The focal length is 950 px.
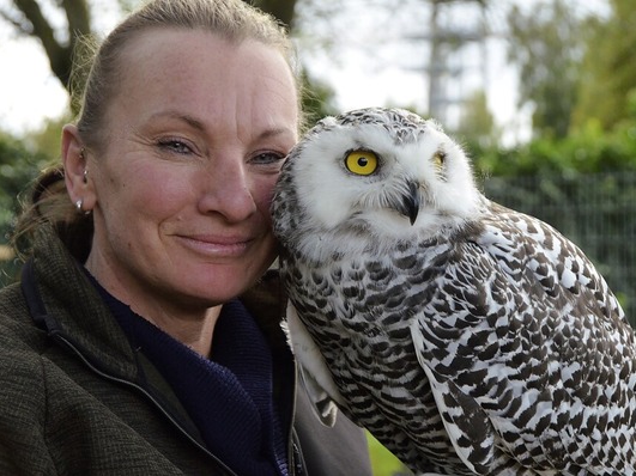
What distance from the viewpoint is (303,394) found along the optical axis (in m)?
2.48

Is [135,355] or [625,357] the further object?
[625,357]

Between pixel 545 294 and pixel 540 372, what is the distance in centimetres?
19

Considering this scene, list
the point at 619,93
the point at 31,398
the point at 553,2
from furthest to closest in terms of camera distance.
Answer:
1. the point at 619,93
2. the point at 553,2
3. the point at 31,398

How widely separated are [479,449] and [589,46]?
2705cm

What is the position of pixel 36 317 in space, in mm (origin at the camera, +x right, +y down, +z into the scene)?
(-535, 151, 1815)

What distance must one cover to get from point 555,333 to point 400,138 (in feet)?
1.99

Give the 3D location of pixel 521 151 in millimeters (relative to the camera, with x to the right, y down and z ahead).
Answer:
(2175, -927, 10181)

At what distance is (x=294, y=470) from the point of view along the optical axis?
7.02ft

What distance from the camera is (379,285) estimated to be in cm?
209

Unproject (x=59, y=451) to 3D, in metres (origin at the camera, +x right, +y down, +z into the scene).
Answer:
(-0.45, 0.37, 1.65)

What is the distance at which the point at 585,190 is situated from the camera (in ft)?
28.9

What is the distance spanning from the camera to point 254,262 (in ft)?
6.77

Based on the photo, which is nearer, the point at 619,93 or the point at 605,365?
the point at 605,365

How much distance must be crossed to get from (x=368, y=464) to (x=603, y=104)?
27.5 m

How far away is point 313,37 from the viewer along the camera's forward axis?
745 cm

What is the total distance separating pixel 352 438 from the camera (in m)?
2.58

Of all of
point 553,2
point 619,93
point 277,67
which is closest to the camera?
point 277,67

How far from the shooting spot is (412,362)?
2.13 m

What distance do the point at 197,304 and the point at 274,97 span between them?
0.47 meters

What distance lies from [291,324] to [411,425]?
37 cm

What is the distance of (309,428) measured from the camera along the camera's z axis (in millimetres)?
2400

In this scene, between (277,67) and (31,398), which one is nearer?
(31,398)
